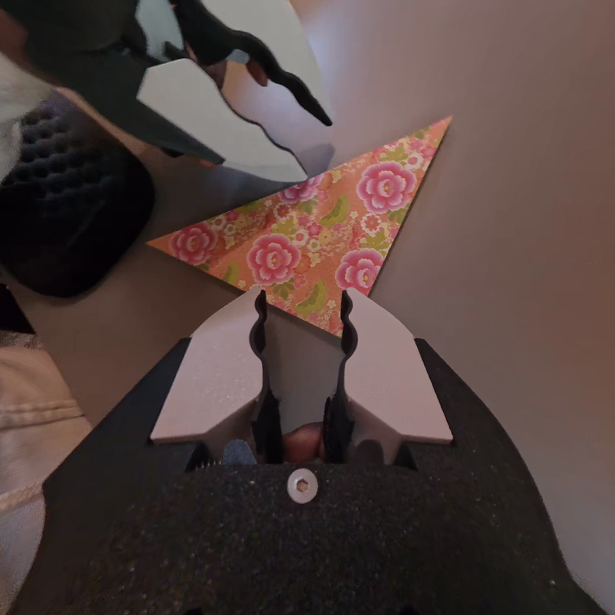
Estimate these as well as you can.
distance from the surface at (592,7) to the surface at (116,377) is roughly 38 centimetres
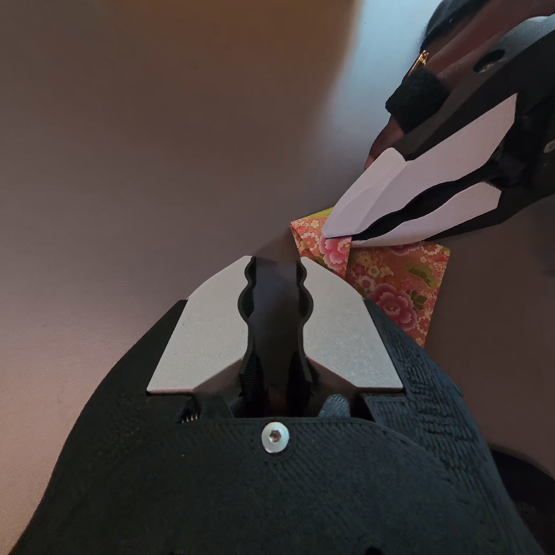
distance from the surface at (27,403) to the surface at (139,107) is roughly 19 centimetres
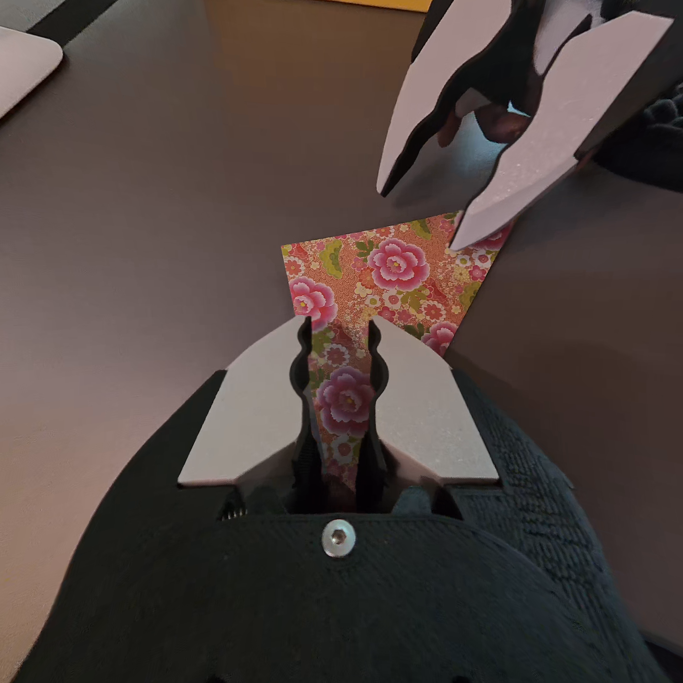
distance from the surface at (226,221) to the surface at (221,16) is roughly 22 centimetres
